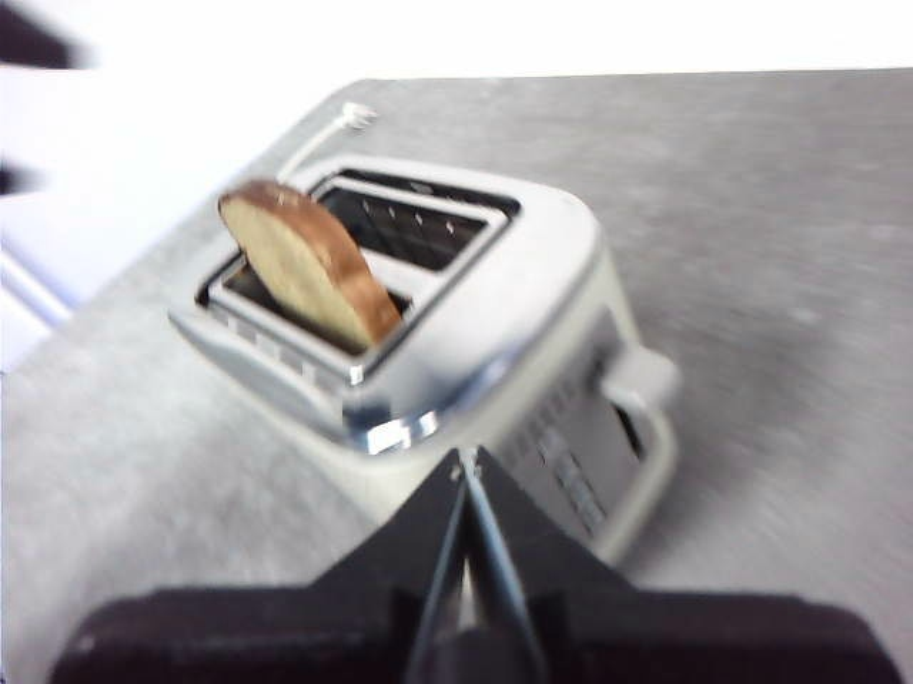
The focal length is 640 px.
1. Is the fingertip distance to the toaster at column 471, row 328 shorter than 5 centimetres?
No
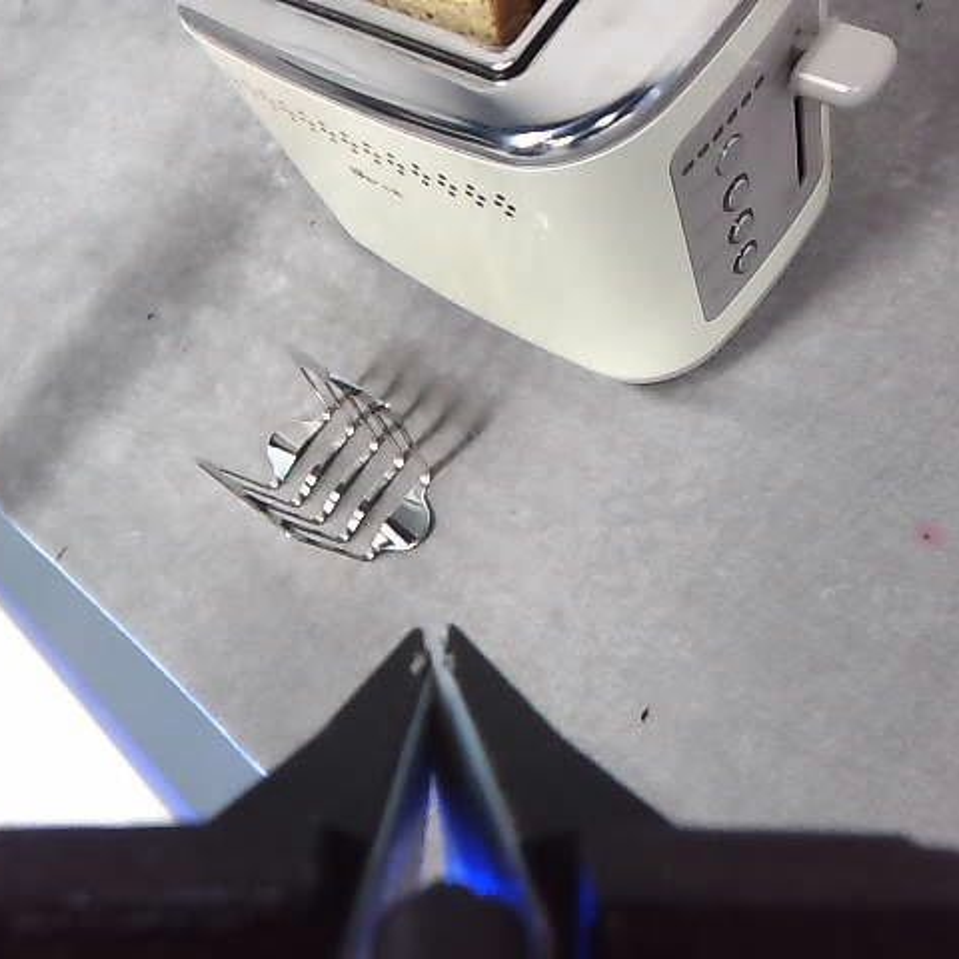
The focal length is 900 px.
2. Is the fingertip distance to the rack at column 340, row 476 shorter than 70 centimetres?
Yes
